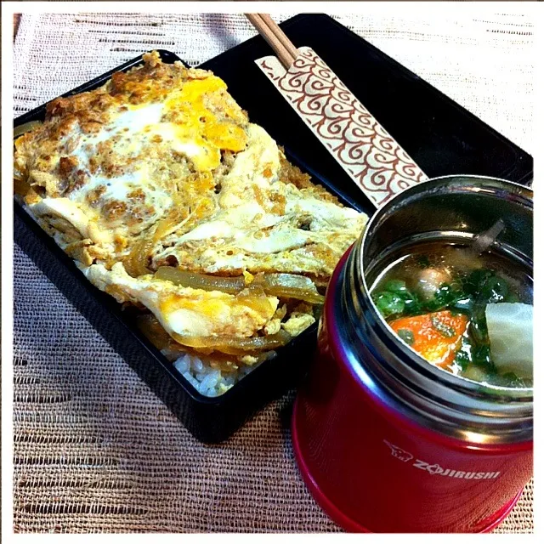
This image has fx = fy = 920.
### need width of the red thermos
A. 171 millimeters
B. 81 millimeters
B

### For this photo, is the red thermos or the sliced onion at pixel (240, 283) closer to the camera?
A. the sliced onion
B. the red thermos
B

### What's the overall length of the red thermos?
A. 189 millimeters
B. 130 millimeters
B

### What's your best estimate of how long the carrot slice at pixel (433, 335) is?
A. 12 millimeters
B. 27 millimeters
B

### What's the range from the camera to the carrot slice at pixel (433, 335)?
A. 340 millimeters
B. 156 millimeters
A

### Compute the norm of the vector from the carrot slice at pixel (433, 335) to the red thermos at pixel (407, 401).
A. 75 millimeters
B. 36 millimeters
B

